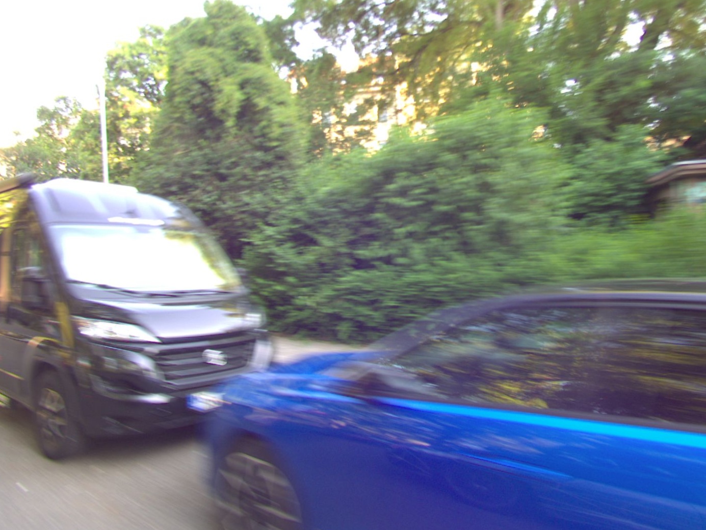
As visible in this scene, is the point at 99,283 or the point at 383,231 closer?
the point at 99,283

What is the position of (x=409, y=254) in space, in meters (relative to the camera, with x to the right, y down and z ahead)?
(1.02, -0.18, 9.17)

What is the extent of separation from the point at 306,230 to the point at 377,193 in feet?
5.43

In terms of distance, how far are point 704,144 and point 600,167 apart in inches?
320

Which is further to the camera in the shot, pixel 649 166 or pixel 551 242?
pixel 649 166

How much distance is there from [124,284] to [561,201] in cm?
747

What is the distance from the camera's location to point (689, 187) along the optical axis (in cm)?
1015

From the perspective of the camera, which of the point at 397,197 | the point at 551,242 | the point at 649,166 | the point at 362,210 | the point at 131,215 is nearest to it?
the point at 131,215

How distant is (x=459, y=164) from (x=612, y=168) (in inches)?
208

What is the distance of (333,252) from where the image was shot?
32.3 feet

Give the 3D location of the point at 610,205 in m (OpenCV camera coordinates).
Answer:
(6.22, -1.38, 12.27)

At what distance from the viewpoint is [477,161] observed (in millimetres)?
8970

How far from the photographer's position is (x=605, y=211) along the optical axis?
12.2 metres

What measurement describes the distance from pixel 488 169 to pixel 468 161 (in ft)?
1.32

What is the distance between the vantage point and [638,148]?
40.3 feet

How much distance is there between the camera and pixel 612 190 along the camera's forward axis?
39.6 ft

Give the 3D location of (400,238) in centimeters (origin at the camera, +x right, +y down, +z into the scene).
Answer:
(88, -47, 928)

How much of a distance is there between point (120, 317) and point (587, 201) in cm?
1116

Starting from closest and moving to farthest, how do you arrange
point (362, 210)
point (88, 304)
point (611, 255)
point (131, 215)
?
point (88, 304), point (131, 215), point (611, 255), point (362, 210)

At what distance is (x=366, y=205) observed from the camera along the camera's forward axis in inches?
390

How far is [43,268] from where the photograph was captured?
14.5ft

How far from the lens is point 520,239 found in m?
8.31

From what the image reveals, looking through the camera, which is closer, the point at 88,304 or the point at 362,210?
the point at 88,304
